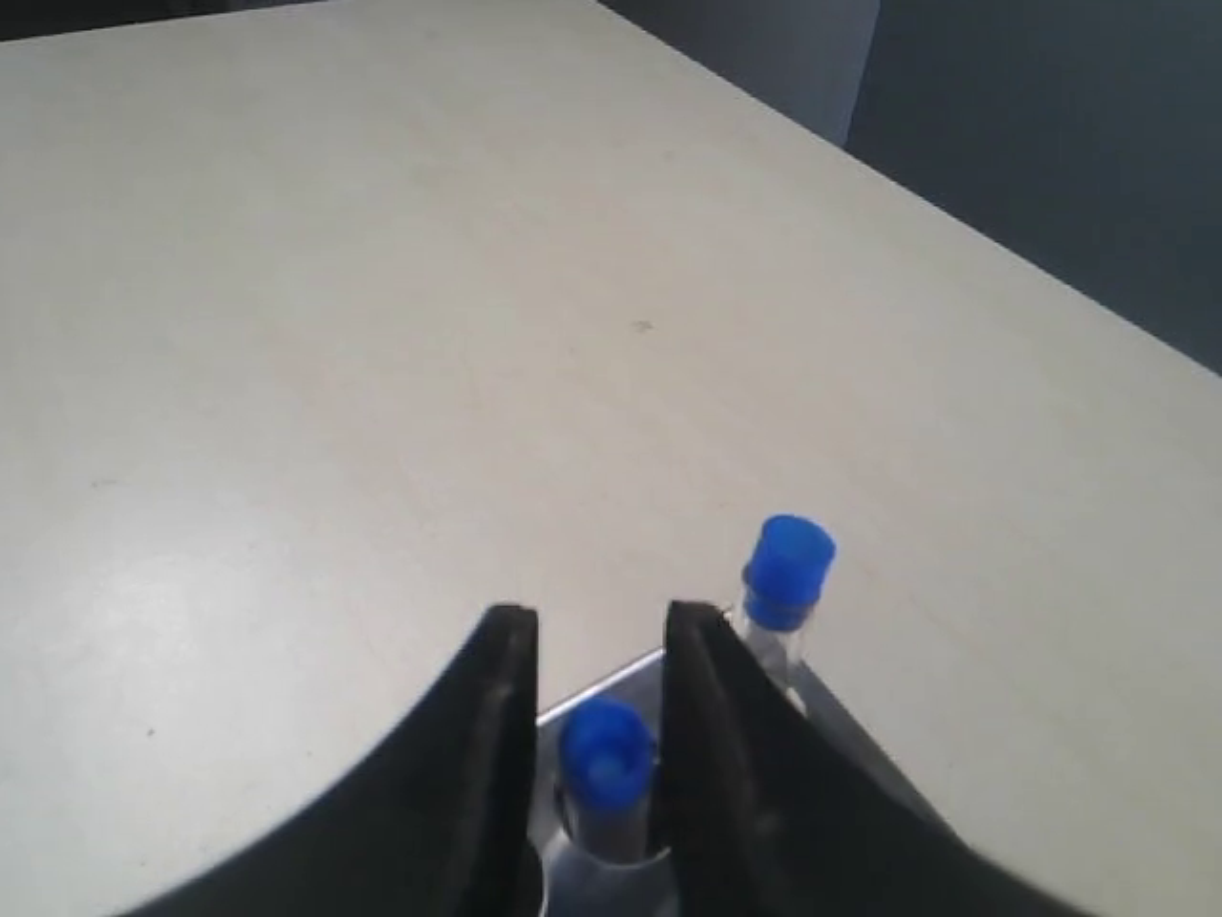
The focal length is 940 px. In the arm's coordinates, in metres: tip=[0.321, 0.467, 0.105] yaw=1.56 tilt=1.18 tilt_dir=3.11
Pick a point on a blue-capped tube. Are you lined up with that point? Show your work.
Blue-capped tube: at (608, 746)
Going straight down, the gripper lands at: (603, 677)
Offset right in the image ≈ 0.000 m
Offset up in the image ≈ -0.009 m
Image right, in the arm's axes = (cos(yaw), sin(yaw)) = (cos(1.56), sin(1.56)) = (0.011, 1.000)
Image up, in the arm's axes = (-sin(yaw), cos(yaw)) = (-1.000, 0.011)
Move = offset right · image right + offset up · image up = 0.000 · (0.011, 1.000) + (-0.009) · (-1.000, 0.011) = (0.009, 0.000) m
Goal = tip + move = (0.321, 0.467) + (0.009, 0.000) = (0.330, 0.467) m
Length of the move = √(0.009² + 0.000²) = 0.009 m
Lined up (within 0.02 m)? 0.009 < 0.02, so yes
